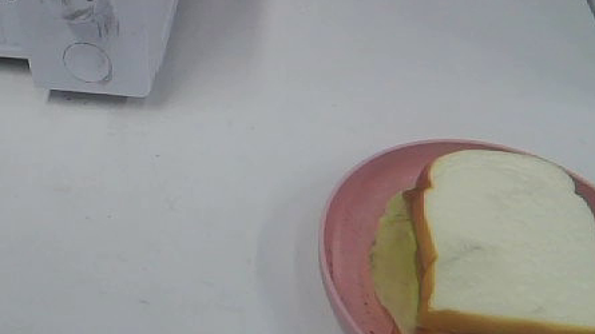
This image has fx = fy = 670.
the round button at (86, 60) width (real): 3.5 centimetres
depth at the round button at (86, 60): 50.1 centimetres
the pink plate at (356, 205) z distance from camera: 45.2 centimetres
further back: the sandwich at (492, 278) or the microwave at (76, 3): The microwave
